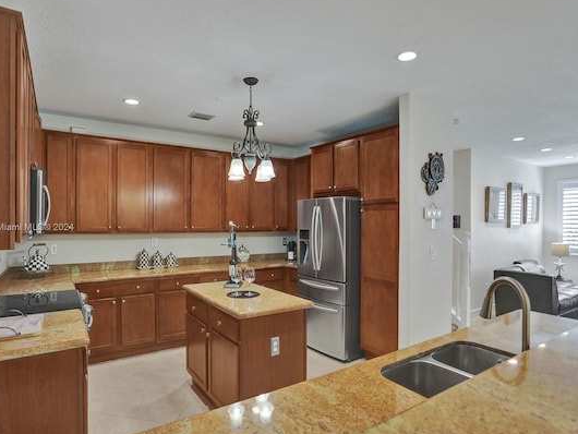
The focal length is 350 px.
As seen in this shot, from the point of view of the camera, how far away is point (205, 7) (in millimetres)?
1969

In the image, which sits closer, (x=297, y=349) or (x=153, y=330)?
(x=297, y=349)

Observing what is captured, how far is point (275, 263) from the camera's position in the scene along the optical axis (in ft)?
16.9

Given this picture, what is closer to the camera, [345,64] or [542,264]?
[345,64]

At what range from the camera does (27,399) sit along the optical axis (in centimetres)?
170

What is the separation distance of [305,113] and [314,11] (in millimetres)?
1895

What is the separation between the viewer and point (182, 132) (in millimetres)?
4739

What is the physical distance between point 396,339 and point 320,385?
245 cm

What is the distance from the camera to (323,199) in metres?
4.04

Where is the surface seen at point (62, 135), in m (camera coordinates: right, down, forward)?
(-2.43, -0.87, 3.79)

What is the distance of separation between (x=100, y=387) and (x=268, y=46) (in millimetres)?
3187

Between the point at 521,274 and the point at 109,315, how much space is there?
16.7 feet

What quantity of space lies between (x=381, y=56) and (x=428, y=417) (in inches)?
93.9

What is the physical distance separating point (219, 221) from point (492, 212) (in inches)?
175

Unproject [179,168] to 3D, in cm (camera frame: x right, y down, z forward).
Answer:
(-139, -61, 449)

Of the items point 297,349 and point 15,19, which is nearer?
point 15,19

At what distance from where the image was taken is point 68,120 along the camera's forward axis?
3960mm

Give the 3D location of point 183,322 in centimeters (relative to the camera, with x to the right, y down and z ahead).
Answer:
(-125, 125, 414)

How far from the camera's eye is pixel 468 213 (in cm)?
563

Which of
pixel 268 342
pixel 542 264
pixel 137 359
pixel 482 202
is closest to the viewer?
pixel 268 342

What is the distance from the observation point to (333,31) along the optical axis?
221 centimetres

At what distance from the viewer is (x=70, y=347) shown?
1774 mm

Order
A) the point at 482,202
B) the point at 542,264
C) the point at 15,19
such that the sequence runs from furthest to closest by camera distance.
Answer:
the point at 542,264 > the point at 482,202 > the point at 15,19
